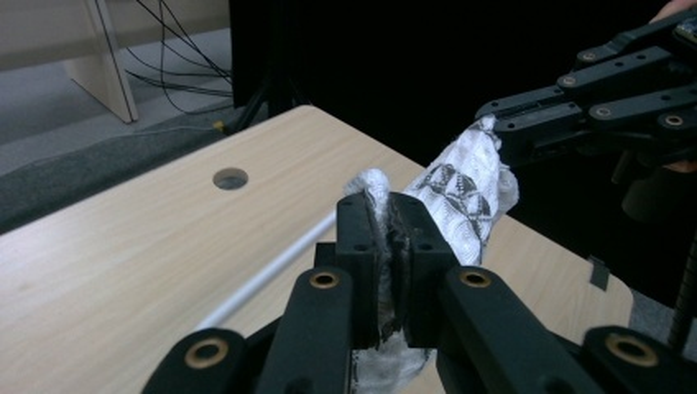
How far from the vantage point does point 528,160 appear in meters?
0.162

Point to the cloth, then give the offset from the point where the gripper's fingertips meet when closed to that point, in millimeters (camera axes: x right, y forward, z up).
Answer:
(464, 192), offset (26, -5, 9)

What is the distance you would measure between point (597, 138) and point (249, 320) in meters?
0.333

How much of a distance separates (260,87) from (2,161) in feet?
3.193

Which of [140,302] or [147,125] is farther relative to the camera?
[147,125]

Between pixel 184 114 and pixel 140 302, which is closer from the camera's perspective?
pixel 140 302

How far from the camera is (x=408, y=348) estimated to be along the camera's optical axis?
8.7 cm

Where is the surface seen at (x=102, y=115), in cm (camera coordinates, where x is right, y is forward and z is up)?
(-110.0, 158.2, 36.5)

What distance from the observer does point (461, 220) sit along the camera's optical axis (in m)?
0.102

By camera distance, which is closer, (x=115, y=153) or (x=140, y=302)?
(x=140, y=302)

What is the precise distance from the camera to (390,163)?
59.3cm

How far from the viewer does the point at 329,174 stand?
1.795ft

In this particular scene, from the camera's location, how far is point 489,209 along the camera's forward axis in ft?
0.354

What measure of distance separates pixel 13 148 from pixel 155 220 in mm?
1407

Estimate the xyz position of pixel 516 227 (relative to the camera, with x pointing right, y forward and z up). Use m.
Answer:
(0.246, 0.520, -0.044)

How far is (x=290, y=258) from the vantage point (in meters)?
0.426

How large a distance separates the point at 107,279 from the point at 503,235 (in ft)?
1.615

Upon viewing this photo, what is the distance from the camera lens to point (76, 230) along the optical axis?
0.410m
